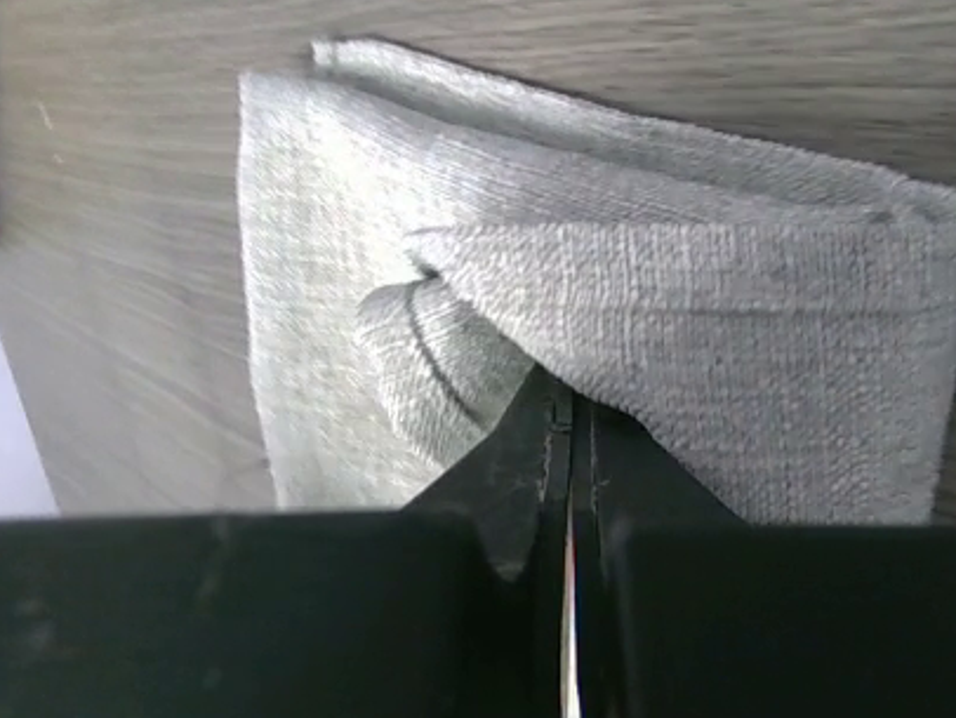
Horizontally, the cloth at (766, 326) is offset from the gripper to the right.
